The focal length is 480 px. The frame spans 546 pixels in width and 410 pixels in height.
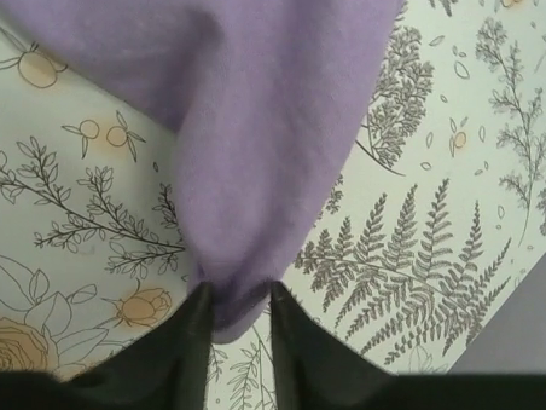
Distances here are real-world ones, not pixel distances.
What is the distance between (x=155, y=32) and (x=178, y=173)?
38 mm

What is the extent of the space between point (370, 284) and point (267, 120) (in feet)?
0.41

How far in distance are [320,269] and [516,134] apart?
0.404 feet

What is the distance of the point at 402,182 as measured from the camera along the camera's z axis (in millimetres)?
221

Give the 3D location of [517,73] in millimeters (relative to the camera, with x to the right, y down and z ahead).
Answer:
(115, -62, 232)

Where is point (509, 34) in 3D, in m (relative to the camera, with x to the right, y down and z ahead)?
(0.105, -0.076, 0.221)

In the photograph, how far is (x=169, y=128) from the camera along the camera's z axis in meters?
0.16

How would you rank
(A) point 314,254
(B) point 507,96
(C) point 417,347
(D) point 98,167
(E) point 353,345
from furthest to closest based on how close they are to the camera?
(C) point 417,347 > (B) point 507,96 > (A) point 314,254 > (D) point 98,167 > (E) point 353,345

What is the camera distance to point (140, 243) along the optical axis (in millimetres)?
170

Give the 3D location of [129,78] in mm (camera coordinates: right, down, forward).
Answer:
(-42, -37, 139)

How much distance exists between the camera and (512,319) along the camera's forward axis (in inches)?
12.05

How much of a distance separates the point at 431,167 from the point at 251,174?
0.12m

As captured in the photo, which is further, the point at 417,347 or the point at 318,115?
the point at 417,347

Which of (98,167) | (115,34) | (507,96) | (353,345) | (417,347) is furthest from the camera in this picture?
(417,347)

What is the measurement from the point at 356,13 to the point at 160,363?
10.1 centimetres

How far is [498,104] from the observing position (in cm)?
23.3

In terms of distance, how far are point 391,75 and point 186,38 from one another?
0.10m

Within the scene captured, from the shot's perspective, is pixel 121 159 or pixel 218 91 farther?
pixel 121 159

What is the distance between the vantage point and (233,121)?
0.436 feet

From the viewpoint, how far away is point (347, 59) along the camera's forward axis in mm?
132

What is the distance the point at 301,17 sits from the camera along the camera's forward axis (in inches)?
5.09

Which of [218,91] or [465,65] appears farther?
[465,65]

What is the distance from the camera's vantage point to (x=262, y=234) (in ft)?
0.47
